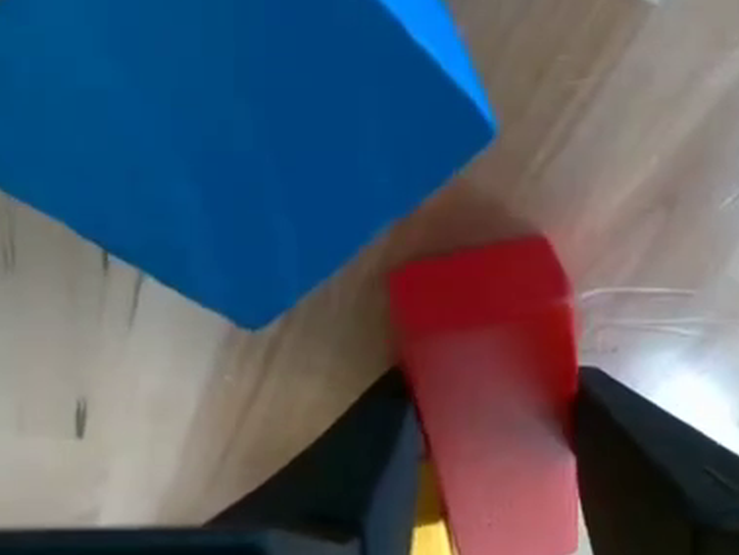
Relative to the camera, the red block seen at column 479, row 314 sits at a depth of 3.3 in.
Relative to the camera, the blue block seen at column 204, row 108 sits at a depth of 1.8 in.
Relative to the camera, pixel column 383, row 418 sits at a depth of 3.3 in.
